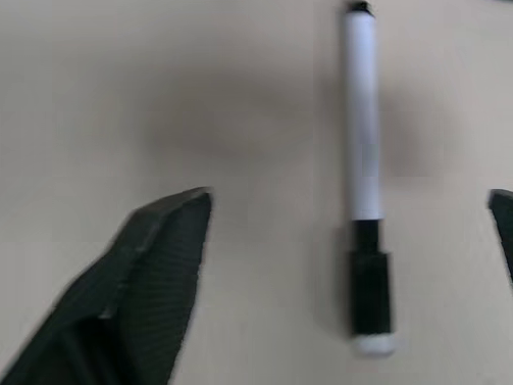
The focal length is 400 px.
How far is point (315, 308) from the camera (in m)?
0.120
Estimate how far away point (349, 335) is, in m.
0.118
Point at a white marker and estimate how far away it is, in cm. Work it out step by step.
Position in the image: (368, 262)
Endpoints: (352, 1), (373, 355)
Apparent span = √((373 - 352)² + (355 - 1)²) = 355 px
Actual span ≈ 11.3 cm
Distance from the camera = focal length · actual span / apparent span = 400 · 11.3 / 355 = 12.7 cm
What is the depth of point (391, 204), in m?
0.126
